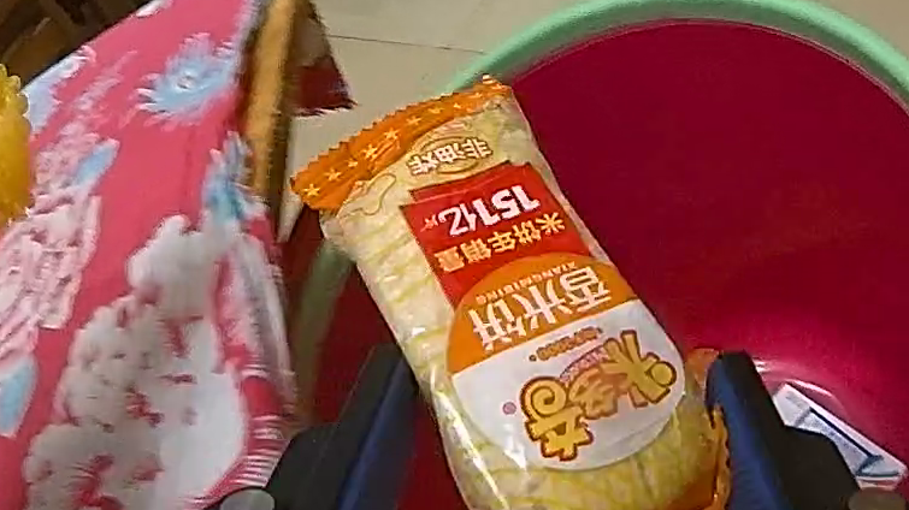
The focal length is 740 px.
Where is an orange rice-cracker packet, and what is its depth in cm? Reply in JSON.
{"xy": [585, 452], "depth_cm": 10.1}
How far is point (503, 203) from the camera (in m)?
0.126
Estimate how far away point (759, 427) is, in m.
0.097
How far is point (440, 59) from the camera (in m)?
1.234
